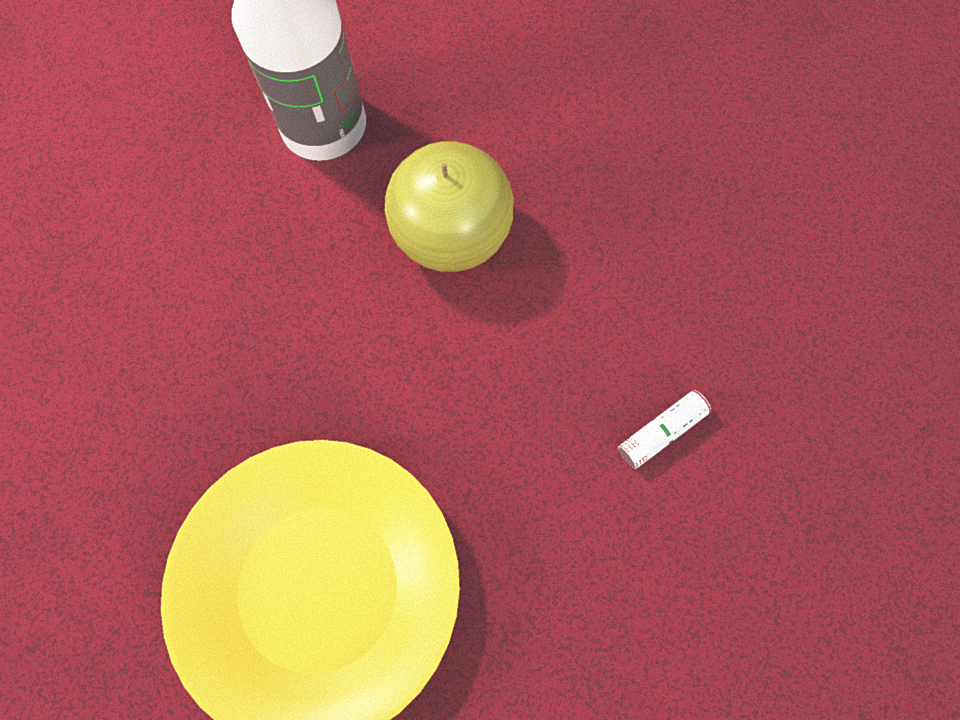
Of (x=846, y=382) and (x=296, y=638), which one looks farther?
(x=846, y=382)

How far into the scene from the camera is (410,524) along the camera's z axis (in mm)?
417

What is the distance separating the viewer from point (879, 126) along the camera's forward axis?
0.497 metres

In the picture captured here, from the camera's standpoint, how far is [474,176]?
424 millimetres

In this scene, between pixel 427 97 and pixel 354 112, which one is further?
pixel 427 97

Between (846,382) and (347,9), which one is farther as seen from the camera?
(347,9)

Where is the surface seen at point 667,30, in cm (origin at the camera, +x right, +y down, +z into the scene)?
(11.6, -20.3, 52.3)

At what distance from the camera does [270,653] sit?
40.8 centimetres

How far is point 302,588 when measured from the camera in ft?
1.369

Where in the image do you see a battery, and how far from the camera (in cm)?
[664, 429], 42.7 cm

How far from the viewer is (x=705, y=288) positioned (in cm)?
46.7

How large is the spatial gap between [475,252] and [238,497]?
0.172 m

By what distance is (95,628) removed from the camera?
41.8cm

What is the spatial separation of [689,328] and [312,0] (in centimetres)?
25.4

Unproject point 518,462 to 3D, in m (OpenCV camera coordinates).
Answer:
(0.020, 0.053, 0.438)

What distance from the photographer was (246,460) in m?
0.423

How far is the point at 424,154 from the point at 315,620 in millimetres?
238

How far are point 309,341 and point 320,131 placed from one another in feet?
0.388
